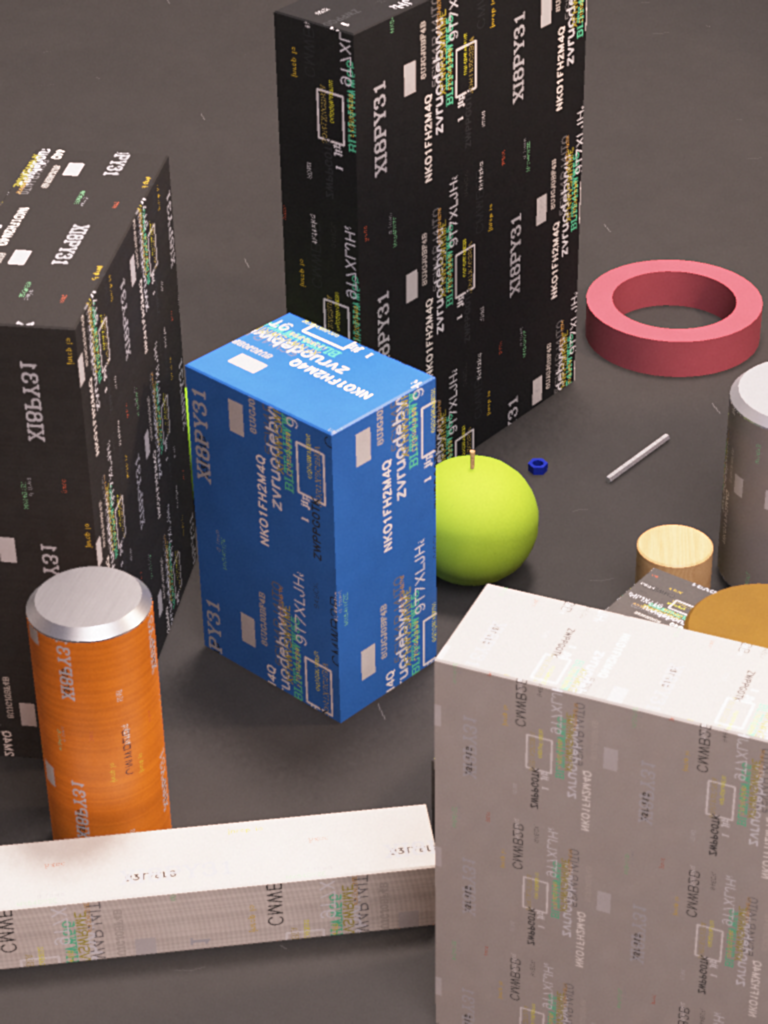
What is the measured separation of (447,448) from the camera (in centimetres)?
131.3

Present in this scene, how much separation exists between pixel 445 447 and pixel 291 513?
9.60 inches

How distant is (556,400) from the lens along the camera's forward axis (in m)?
1.381

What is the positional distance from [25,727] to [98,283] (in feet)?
0.730

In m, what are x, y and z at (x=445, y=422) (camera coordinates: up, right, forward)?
(0.050, 0.034, 1.302)

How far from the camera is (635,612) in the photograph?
1.118 m

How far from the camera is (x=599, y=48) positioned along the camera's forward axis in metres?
1.840

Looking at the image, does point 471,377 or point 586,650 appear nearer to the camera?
point 586,650

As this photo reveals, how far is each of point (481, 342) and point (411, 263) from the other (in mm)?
96

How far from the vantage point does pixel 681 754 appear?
83.3 cm

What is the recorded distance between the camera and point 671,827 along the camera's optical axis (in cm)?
85.3

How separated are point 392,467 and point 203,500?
10.4 centimetres

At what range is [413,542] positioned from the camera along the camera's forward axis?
1.115 metres

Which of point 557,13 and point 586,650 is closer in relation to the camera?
point 586,650

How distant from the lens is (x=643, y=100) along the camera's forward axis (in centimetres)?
175.3

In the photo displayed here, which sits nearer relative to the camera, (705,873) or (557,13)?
(705,873)

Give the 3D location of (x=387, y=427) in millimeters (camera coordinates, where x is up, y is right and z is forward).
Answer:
(38, 2, 1066)
